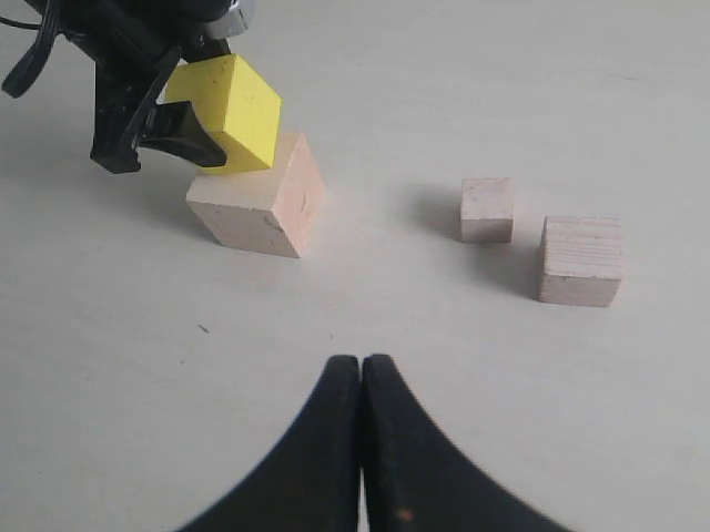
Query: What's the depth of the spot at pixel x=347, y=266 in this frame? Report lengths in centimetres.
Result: 47.8
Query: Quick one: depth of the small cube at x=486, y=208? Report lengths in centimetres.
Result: 43.3
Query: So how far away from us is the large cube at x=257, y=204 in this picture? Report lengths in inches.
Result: 16.9
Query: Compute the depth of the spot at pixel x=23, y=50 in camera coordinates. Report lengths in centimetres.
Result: 74.1
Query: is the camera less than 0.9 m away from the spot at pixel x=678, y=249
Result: Yes.
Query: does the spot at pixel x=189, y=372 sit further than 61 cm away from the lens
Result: No.
